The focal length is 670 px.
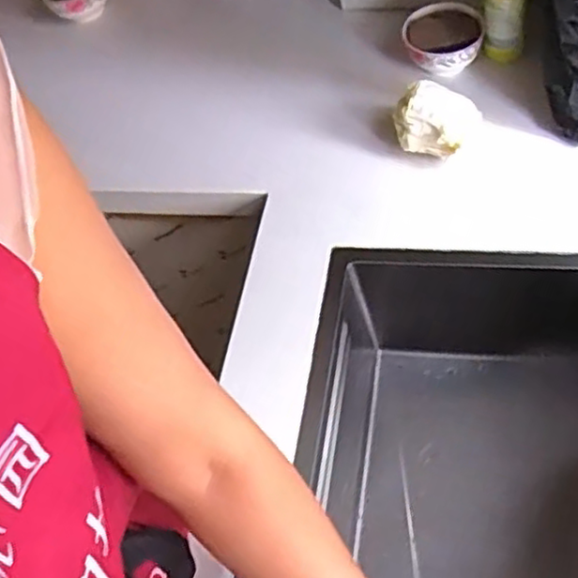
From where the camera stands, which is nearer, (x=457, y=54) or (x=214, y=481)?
(x=214, y=481)

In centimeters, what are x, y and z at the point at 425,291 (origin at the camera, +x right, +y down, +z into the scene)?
(17.5, 0.3, 83.5)

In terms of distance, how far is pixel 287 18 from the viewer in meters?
1.14

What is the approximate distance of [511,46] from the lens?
0.91 meters

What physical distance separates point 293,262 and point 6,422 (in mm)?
608

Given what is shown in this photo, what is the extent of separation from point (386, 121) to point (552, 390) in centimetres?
43.1

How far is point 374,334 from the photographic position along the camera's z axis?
929 mm

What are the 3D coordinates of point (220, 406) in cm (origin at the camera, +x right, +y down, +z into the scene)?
(-4.0, 7.2, 42.2)

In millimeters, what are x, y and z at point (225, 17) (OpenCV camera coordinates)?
(-110, -490, 1212)

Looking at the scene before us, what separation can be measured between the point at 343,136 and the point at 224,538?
0.65m

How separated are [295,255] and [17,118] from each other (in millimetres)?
615

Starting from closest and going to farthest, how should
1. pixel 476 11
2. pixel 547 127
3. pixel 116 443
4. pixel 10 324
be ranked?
pixel 10 324 < pixel 116 443 < pixel 547 127 < pixel 476 11

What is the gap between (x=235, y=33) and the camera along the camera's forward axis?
118.5 centimetres

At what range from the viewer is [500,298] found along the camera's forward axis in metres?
0.80

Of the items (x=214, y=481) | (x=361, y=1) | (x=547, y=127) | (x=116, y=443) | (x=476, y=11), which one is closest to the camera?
(x=116, y=443)

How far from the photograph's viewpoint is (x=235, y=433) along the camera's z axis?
0.43m

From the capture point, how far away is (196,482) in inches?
16.90

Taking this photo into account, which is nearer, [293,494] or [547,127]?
[293,494]

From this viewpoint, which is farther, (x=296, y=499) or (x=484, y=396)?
(x=484, y=396)

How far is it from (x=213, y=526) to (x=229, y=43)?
3.104ft

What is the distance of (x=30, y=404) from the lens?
0.27 m

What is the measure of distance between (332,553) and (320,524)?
0.02 m

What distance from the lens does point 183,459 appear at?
0.41 metres
